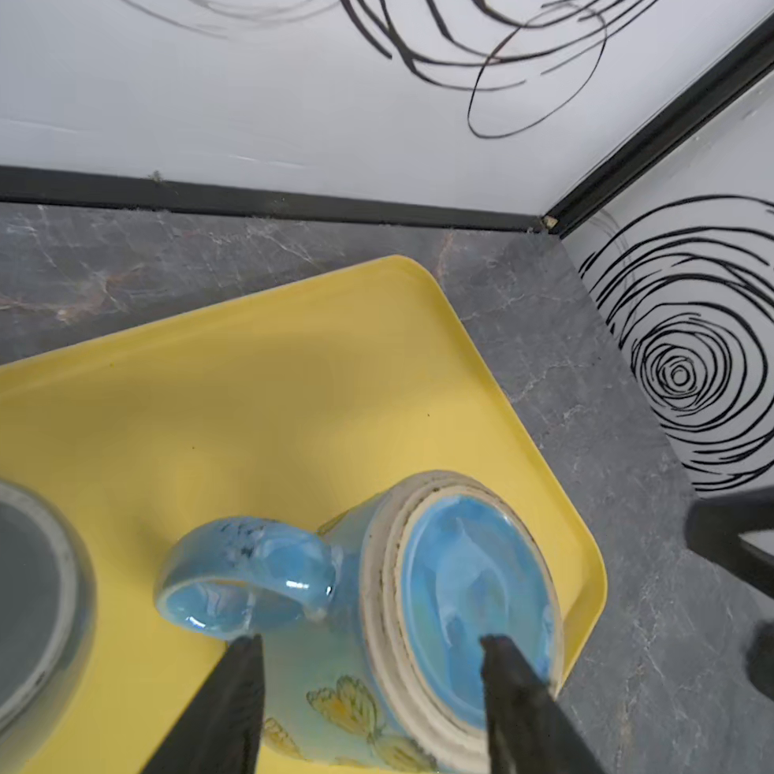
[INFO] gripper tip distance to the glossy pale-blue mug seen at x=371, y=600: 6.0 cm.
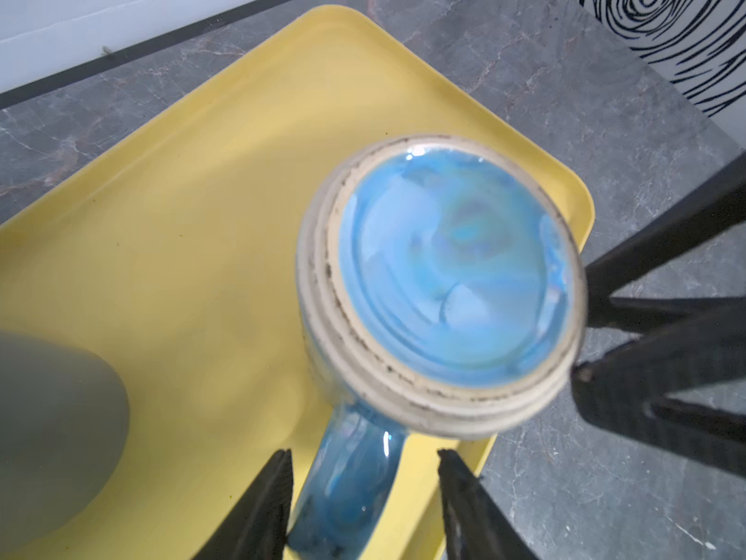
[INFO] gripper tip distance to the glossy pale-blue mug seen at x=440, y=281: 5.7 cm.
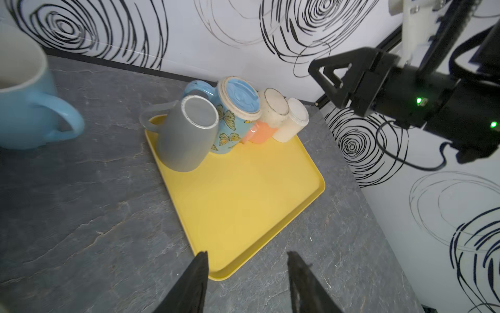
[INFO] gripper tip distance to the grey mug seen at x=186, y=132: 17.7 cm.
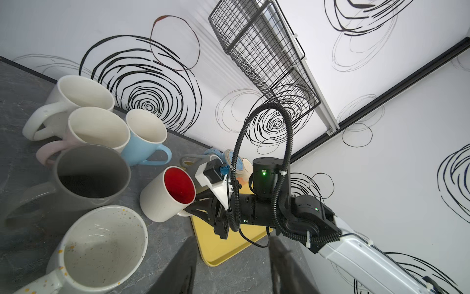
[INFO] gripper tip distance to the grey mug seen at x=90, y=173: 27.6 cm.
